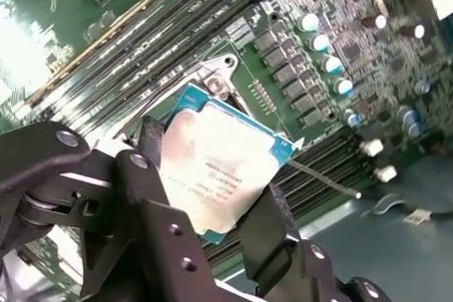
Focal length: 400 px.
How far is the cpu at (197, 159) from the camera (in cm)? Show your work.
True size ≈ 4.4 cm
Opposite edges: (161, 139), (259, 196)
Size in pixels = sqrt((259 - 161)^2 + (196 - 139)^2) = 113 px
Distance from the camera = focal length * true size / size in pixels = 400 * 4.4 / 113 = 15.6 cm
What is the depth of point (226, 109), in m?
0.140
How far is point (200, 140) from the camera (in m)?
0.141
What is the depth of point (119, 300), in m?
0.073
